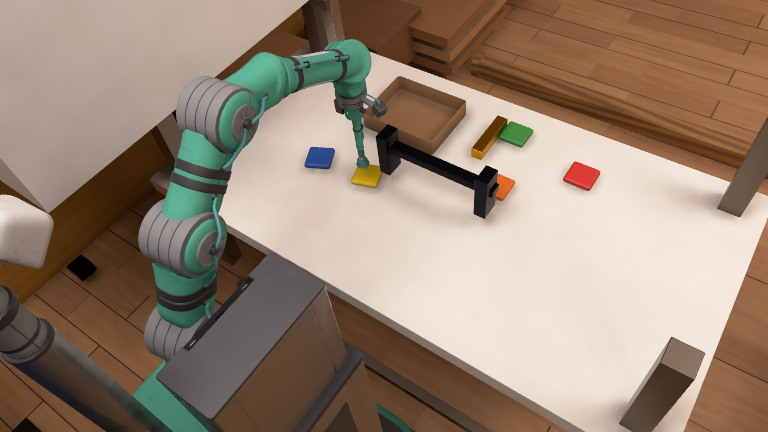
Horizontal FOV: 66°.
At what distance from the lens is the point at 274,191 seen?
1.50 m

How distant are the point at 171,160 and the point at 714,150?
2.04m

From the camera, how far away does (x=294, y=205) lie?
1.47m

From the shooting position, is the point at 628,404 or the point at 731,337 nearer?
the point at 628,404

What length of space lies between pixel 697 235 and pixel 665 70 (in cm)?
170.9

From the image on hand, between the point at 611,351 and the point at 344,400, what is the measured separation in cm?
54.5

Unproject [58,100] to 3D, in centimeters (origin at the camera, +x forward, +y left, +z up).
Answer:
(109.2, 59.9, 21.3)

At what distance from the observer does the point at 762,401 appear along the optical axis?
1.80 m

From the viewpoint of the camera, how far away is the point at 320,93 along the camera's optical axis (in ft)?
5.63

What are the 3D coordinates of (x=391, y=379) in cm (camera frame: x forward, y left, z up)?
(172.6, -2.2, -47.6)

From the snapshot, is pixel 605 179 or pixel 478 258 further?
pixel 605 179

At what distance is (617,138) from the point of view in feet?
8.22

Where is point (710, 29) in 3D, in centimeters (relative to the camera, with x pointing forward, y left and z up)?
(288.8, -159.0, 90.8)

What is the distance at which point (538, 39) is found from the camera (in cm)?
295.9

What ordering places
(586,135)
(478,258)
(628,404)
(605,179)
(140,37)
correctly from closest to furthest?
(628,404), (140,37), (478,258), (605,179), (586,135)

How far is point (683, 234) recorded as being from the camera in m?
1.31

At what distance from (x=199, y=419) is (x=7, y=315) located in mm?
316

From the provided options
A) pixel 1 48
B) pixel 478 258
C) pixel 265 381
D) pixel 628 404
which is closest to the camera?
pixel 265 381

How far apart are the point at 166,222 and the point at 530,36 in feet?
8.24

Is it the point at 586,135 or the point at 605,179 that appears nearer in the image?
the point at 605,179

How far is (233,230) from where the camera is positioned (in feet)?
4.77

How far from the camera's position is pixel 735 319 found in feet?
6.45

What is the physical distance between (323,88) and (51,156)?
0.80 m
